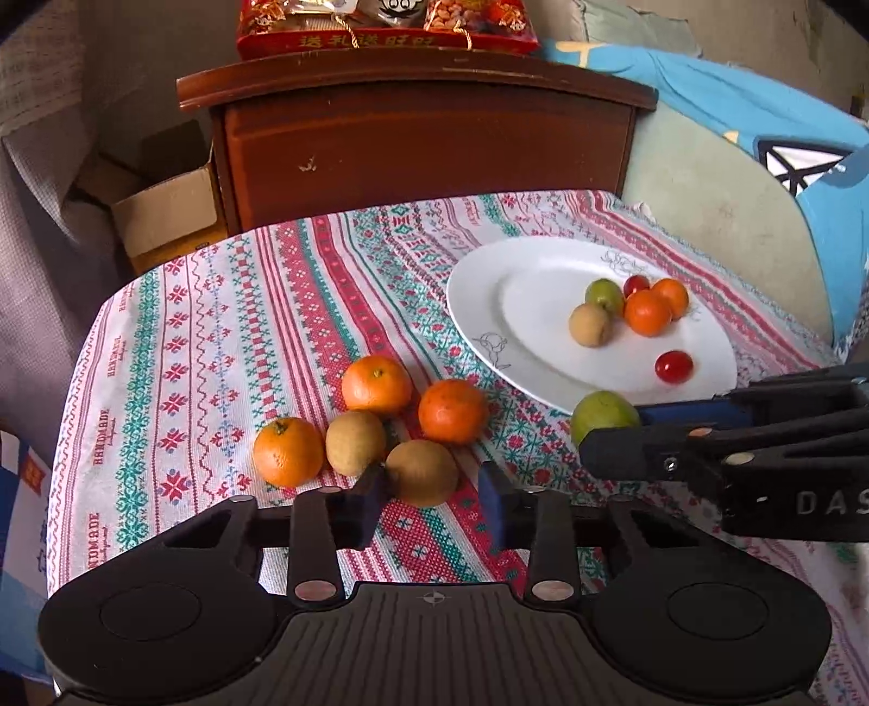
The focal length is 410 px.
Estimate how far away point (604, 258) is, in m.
0.309
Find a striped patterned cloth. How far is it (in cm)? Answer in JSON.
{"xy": [216, 353], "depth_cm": 22.7}
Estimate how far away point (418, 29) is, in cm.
37.7
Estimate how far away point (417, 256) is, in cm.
30.4
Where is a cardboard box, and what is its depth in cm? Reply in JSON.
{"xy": [168, 206], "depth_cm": 34.7}
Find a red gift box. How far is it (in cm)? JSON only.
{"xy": [379, 34], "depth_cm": 37.1}
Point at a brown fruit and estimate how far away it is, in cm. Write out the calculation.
Location: (422, 472)
Edges: (412, 440), (435, 506)
Size in the image = √((435 − 412)² + (506 − 440)²) = 70 px
Physical size ≈ 2.8 cm
Depth = focal length × physical size ÷ size in the image = 410 × 2.8 ÷ 70 = 16.4 cm
